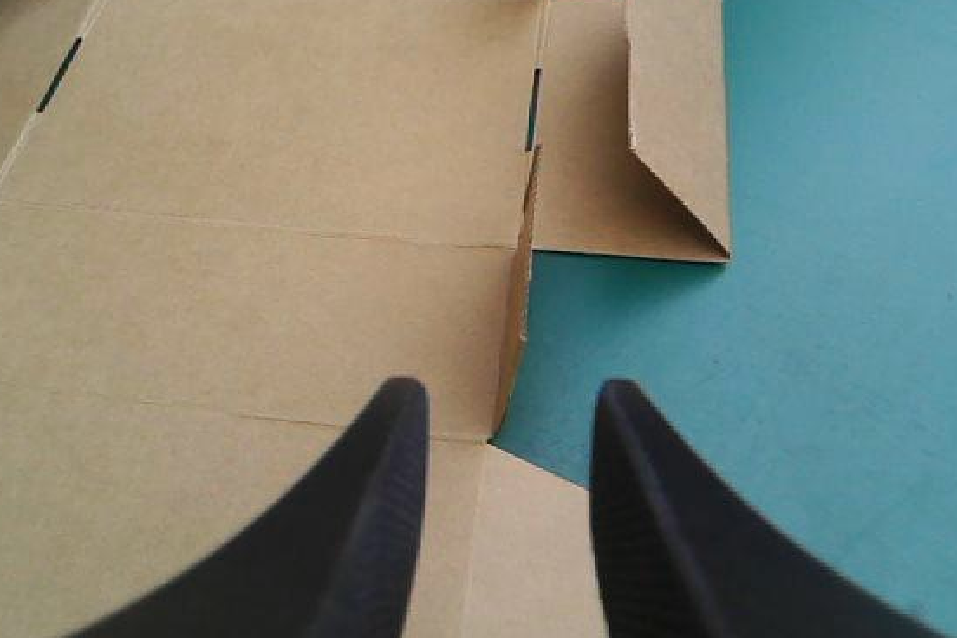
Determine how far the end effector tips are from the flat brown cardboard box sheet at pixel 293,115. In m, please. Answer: Around 0.381 m.
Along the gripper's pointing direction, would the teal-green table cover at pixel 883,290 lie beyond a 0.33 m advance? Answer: No.
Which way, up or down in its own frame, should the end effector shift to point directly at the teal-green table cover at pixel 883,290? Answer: Down.
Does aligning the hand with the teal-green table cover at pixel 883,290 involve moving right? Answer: Yes.
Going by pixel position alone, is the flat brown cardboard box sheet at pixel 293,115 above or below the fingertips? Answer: Above.
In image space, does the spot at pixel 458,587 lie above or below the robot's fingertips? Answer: Below.
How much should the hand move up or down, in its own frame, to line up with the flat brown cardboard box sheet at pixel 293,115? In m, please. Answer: 0.043 m down.
